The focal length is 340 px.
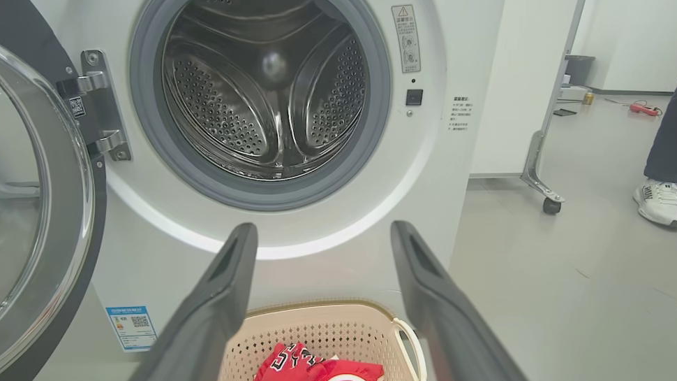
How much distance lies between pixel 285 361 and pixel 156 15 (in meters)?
0.475

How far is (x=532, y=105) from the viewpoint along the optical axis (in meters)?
1.088

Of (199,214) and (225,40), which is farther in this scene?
(225,40)

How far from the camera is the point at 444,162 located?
0.474 metres

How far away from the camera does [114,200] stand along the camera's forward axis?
1.402 ft

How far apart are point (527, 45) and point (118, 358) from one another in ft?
4.083

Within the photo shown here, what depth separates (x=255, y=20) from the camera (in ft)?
1.984

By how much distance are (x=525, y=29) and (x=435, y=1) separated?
0.763 meters

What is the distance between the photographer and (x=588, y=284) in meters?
0.824

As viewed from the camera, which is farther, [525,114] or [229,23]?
[525,114]

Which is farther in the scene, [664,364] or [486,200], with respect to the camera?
[486,200]

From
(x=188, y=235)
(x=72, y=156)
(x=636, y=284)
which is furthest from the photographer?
(x=636, y=284)

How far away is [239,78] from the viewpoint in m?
0.696

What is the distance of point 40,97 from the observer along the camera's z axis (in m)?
0.236

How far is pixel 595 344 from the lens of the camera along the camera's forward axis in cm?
67.2

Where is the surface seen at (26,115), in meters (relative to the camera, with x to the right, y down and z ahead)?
(-0.254, -0.060, 0.250)

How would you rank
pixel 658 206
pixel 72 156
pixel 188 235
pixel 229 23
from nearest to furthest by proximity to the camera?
1. pixel 72 156
2. pixel 188 235
3. pixel 229 23
4. pixel 658 206

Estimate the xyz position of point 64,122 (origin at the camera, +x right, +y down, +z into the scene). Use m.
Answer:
(-0.218, -0.053, 0.250)

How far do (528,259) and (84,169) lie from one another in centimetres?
96.1

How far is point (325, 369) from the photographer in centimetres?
48.1

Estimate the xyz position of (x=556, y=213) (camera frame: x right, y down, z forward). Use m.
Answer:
(0.681, 0.074, 1.101)

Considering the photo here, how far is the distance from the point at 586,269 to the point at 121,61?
105.9 centimetres

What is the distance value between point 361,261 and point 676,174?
119.5cm
